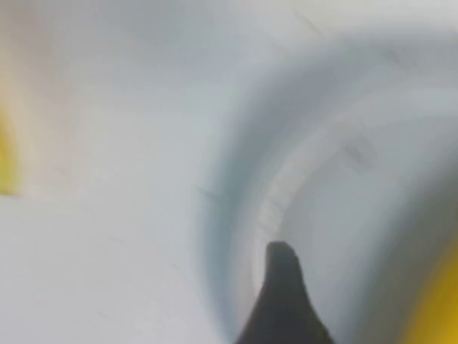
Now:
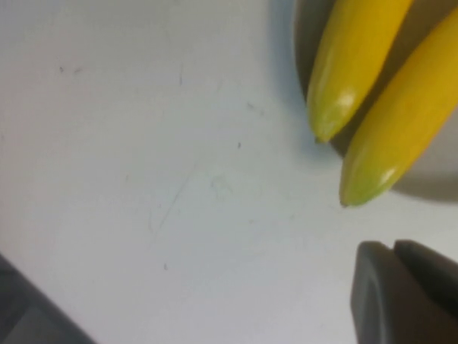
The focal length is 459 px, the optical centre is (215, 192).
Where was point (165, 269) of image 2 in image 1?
out of view
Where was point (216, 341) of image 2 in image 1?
out of view
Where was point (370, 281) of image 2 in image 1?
on the gripper
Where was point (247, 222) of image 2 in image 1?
out of view
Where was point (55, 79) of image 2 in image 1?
out of view
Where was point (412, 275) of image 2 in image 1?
on the gripper
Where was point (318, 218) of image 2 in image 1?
out of view
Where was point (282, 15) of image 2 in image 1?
[243, 304]
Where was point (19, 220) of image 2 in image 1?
out of view
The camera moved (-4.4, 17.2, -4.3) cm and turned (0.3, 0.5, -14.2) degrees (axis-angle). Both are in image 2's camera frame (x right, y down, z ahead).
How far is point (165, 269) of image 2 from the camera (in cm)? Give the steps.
Same point in image 1: out of view, so can't triangulate
Depth ≈ 32.7 cm
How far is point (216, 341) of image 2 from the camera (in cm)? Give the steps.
Same point in image 1: out of view, so can't triangulate
Depth ≈ 33.0 cm
